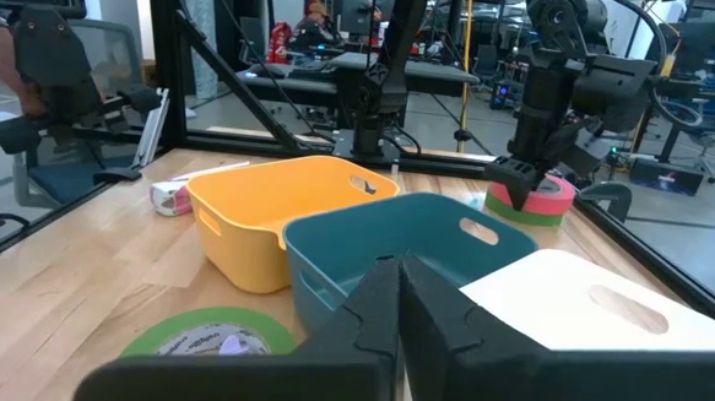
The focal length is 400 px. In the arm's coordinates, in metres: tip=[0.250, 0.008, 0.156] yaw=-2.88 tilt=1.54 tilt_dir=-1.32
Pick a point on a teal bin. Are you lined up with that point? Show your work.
Teal bin: pixel (336, 239)
Going straight down, the gripper lands: below the image
Gap right in the image ≈ -0.021 m
Gap up in the image ≈ 0.242 m
Image right, in the arm's axes = (cos(yaw), sin(yaw)) = (cos(-2.88), sin(-2.88)) = (-0.966, -0.259)
Image up, in the arm's axes = (-sin(yaw), cos(yaw)) = (0.259, -0.966)
Move = gap right · image right + gap up · image up = -0.021 · (-0.966, -0.259) + 0.242 · (0.259, -0.966) = (0.083, -0.228) m
Goal = tip + move = (0.250, 0.008) + (0.083, -0.228) = (0.333, -0.220) m
Length of the move = √(0.083² + (-0.228)²) = 0.243 m
Lined up (within 0.02 m)? 0.243 ≥ 0.02, so no
